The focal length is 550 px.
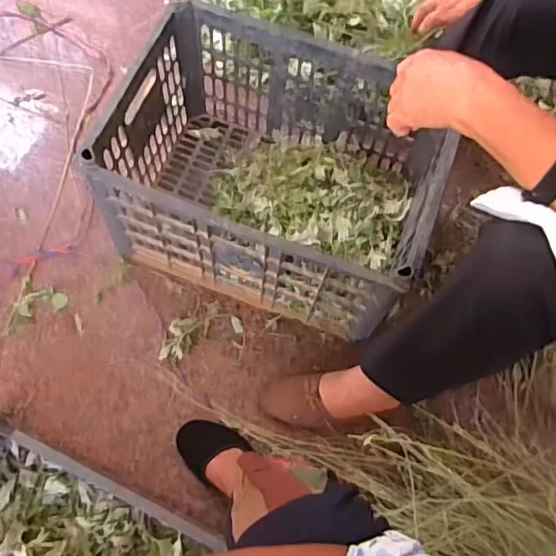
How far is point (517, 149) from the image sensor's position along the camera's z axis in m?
0.518

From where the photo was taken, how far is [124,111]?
0.809 metres

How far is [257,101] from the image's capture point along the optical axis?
1.032 meters

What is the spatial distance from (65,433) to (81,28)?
89.9 centimetres

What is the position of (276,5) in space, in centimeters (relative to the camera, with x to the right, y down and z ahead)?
(-0.4, -57.5, 115.5)

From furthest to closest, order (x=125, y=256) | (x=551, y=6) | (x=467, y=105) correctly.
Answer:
(x=125, y=256) > (x=551, y=6) > (x=467, y=105)

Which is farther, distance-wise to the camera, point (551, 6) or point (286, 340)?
point (286, 340)

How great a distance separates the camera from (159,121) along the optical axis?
96.5cm

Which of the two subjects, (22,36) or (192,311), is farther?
(22,36)

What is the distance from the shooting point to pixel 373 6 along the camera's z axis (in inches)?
43.58

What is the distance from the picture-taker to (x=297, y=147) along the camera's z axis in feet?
3.446

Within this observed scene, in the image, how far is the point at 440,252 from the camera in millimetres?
1061

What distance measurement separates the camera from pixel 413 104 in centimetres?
60.2

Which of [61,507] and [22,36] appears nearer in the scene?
[61,507]

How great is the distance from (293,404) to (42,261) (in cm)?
53.0

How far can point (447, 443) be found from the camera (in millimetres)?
906

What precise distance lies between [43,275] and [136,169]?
267mm

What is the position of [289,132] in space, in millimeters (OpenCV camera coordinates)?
(21, -283, 1062)

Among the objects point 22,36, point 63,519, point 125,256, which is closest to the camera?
point 63,519

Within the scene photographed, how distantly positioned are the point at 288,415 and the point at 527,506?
35.8 centimetres

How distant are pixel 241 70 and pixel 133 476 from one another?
714 millimetres

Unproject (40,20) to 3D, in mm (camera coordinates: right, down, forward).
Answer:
(-550, -596, 1243)

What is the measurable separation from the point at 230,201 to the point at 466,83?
1.745ft
